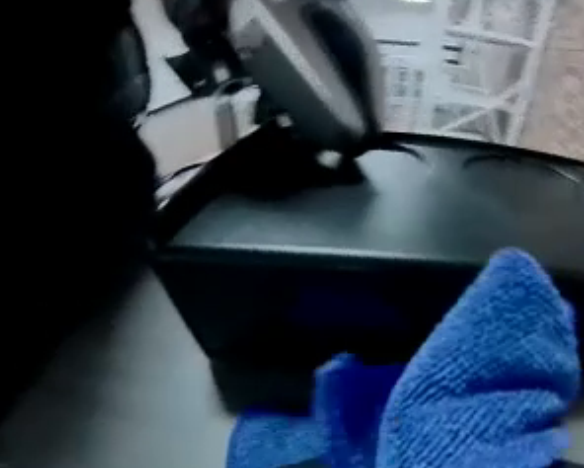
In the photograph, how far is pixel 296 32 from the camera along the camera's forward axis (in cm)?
14.8

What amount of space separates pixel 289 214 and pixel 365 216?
32 mm

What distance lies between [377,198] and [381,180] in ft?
0.066

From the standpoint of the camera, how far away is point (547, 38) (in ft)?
3.916

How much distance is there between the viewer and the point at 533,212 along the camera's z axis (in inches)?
4.33

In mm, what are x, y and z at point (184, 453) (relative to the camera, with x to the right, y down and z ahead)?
(-59, 96, 126)

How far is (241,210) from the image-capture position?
0.465ft

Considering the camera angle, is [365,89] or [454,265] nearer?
[454,265]

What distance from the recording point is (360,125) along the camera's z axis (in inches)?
5.97

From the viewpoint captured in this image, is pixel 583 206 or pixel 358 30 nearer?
pixel 583 206

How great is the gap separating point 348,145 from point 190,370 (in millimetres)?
145

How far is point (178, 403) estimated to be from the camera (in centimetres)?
14.9

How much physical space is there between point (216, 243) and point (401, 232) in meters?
0.071

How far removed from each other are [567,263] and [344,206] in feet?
0.317

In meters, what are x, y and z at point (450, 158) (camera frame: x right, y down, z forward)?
(0.093, -0.051, 0.168)

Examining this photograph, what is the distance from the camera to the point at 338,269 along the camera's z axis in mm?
105

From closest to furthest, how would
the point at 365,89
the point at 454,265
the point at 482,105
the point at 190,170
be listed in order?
the point at 454,265
the point at 365,89
the point at 190,170
the point at 482,105

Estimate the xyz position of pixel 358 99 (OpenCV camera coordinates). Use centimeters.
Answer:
(3.1, -7.3, 16.0)

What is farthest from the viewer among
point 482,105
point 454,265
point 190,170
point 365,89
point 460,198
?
point 482,105

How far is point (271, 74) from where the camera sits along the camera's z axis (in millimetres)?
154

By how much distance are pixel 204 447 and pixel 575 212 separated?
0.218 meters

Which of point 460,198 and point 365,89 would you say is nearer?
point 460,198

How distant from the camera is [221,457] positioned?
121 mm
